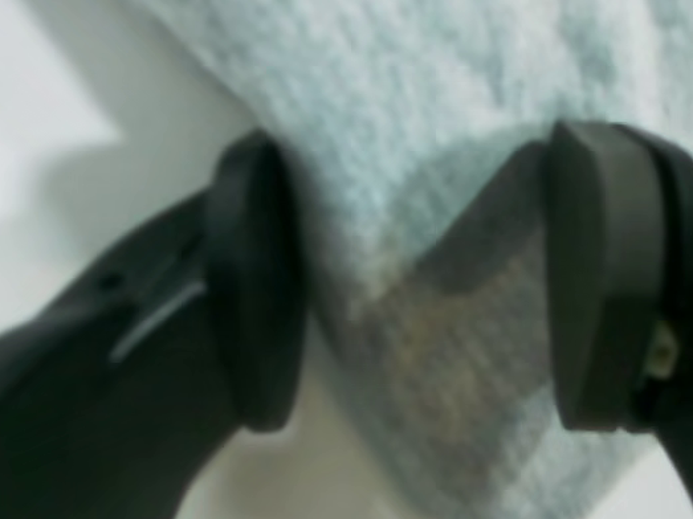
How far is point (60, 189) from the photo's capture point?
0.10m

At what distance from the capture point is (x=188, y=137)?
0.10m

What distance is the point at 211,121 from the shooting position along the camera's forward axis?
105 mm

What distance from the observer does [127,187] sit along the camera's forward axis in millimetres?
104

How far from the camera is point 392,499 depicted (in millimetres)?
120

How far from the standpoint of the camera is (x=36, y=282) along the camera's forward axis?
10.1 centimetres
